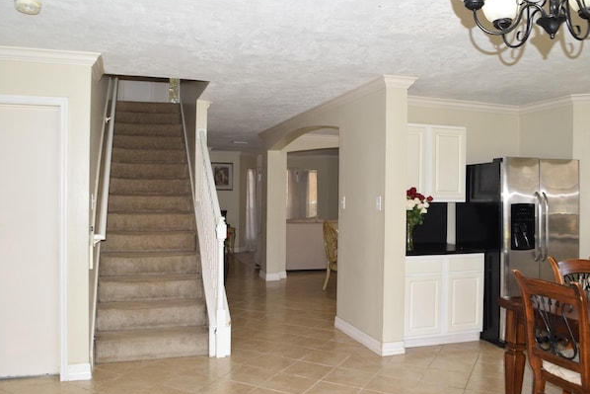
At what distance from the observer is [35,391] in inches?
127

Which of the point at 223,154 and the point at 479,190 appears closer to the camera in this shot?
the point at 479,190

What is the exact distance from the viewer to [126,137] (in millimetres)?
6196

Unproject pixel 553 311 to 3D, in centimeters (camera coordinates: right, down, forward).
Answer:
(130, 58, 240)

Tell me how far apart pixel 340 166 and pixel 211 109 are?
5.66ft

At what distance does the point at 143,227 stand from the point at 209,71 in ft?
6.85

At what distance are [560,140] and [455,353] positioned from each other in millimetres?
2425

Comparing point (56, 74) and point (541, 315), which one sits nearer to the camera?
point (541, 315)

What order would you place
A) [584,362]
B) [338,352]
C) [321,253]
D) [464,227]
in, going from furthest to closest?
[321,253]
[464,227]
[338,352]
[584,362]

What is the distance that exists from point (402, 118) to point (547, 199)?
164 centimetres

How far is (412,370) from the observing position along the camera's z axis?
3.74 meters

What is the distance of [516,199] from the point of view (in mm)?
4362

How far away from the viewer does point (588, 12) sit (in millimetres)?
1760

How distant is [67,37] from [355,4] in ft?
6.07

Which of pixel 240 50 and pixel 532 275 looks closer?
pixel 240 50

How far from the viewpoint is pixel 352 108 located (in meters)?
4.62

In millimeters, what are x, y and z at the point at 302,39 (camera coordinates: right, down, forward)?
(47, -999, 3007)

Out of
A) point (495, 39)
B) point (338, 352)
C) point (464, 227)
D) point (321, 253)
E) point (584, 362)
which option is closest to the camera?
point (584, 362)

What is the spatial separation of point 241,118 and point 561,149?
3718 millimetres

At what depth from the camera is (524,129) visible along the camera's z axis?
17.3ft

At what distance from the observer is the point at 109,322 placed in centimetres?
402

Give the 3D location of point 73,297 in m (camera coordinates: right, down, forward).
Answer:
(-1.62, 0.74, 3.44)

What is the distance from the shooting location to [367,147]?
4335mm
